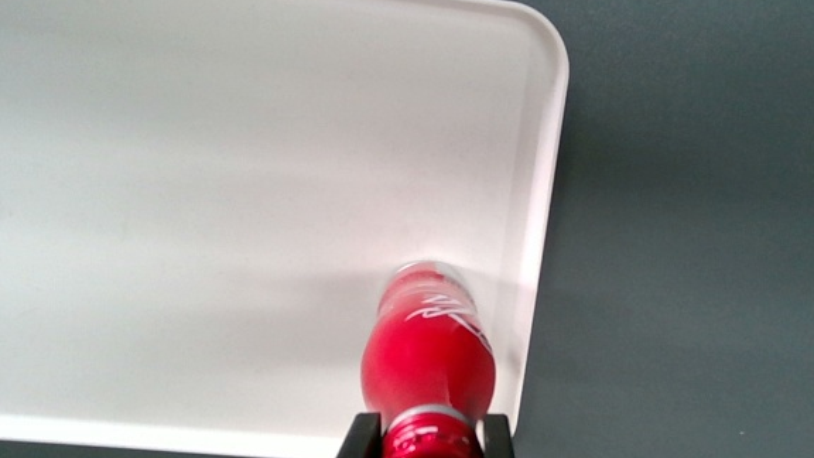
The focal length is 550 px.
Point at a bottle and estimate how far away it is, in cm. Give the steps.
Pixel: (428, 369)
Edges: (365, 400), (489, 400)
Span in pixels = 489 - 365 = 124 px
Physical span ≈ 4.0 cm
Distance = focal length × physical span / span in pixels = 550 × 4.0 / 124 = 17.7 cm
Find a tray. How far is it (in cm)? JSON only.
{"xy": [236, 142], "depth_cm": 28.0}
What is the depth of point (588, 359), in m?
0.321
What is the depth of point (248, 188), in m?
0.284
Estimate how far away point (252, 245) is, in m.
0.290
